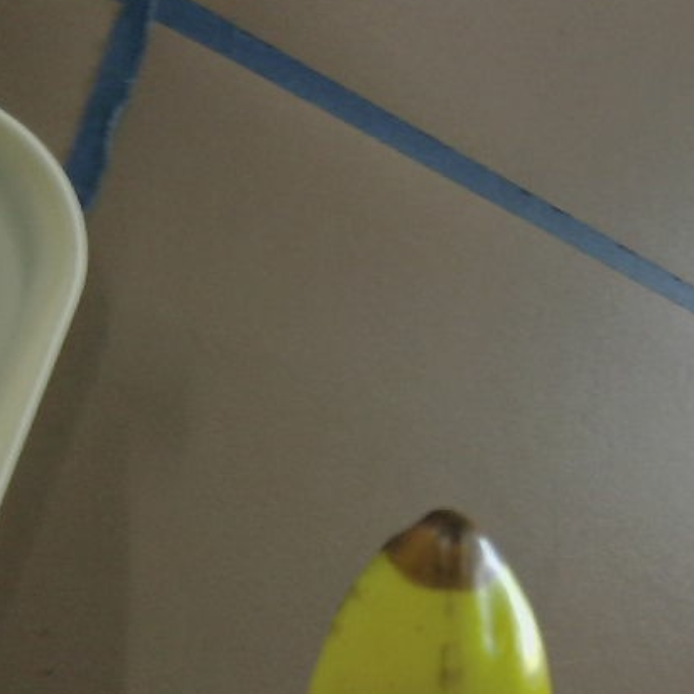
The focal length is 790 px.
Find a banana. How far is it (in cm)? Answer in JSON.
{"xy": [433, 647], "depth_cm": 10.8}
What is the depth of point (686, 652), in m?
0.311
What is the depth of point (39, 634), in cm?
19.4
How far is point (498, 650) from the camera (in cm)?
10.9
